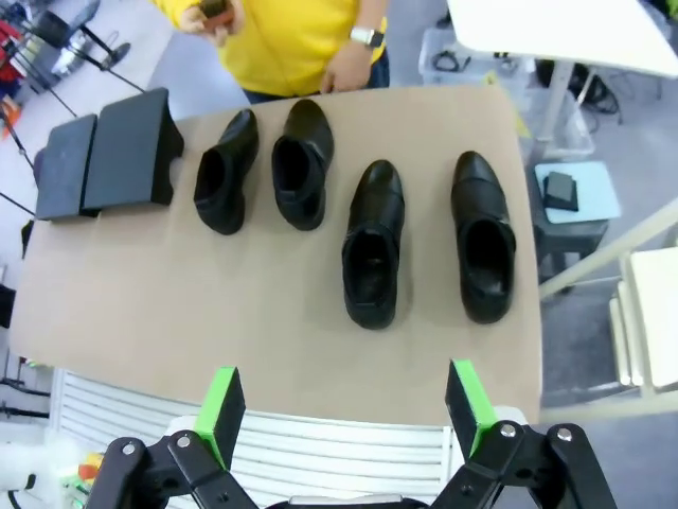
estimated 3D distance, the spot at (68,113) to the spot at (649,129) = 13.9 ft
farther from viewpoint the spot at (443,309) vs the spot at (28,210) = the spot at (28,210)
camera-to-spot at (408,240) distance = 1.9 ft
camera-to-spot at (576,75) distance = 5.2 ft
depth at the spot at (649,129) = 4.6 ft
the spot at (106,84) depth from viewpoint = 8.6 ft
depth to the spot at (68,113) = 8.7 ft
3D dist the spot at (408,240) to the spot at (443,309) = 0.4 ft
